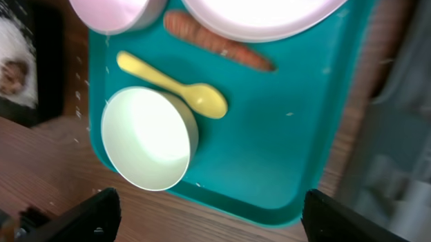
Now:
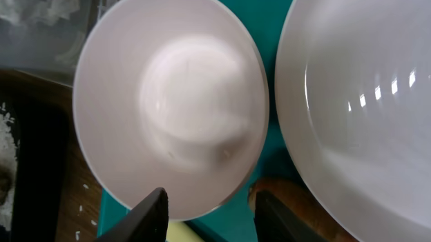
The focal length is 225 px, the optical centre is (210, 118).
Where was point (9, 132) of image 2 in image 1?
[20, 33]
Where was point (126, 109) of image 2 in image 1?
out of view
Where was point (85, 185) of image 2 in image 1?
[78, 58]
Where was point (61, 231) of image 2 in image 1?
[67, 96]
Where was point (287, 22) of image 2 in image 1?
out of view
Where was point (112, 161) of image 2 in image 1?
[91, 17]
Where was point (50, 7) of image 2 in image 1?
out of view
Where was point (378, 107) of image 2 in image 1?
out of view
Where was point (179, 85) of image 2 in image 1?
out of view
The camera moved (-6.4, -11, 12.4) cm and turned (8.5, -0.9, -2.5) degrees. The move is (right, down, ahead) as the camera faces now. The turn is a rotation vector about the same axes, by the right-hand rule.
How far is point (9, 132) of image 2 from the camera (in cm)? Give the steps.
In image 1: (20, 33)
Lens distortion: small
Corrected for the turn = (20, 33) rotated by (-8.5, 0.9, 2.5) degrees = (37, 63)
Shift in y = 63 - 132 = -69 px
Pixels from centre = 63 - 118 = -55 px
Depth = (focal length * move down - pixels from centre * move ahead) / shift = (225 * (-11) - (-55) * 12.4) / (-69) = (-2475 - (-682)) / (-69) = -1793 / (-69) = 26.0 cm
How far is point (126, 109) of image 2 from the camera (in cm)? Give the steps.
In image 1: out of view, so can't triangulate
Estimated depth ≈ 16.4 cm
